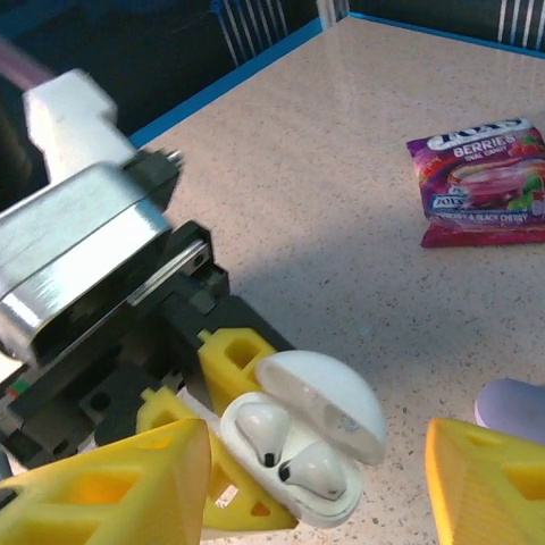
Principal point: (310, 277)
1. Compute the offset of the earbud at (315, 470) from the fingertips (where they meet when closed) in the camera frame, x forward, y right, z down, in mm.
(33, 0, 20)
